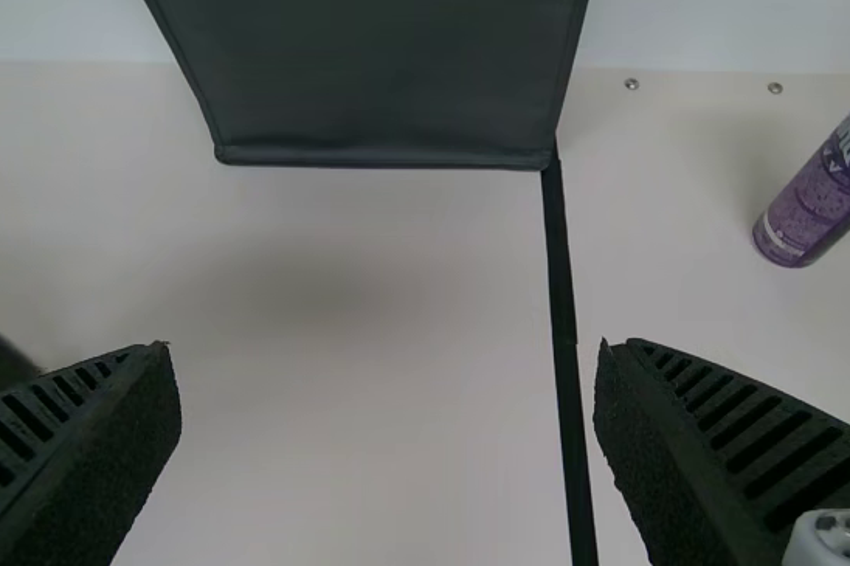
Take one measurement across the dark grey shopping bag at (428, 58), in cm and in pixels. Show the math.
Physical span ~ 28.7 cm
Edge pixels: (177, 58), (573, 58)
Span in the image = 573 - 177 = 396 px
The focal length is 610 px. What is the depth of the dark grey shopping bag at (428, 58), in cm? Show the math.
Distance = focal length * physical span / span in the image = 610 * 28.7 / 396 = 44.2 cm
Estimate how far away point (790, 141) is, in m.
0.558
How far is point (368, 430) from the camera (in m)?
0.436
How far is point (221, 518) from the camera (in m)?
0.408
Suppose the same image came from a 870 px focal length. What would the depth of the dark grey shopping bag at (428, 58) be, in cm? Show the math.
Distance = focal length * physical span / span in the image = 870 * 28.7 / 396 = 63.1 cm
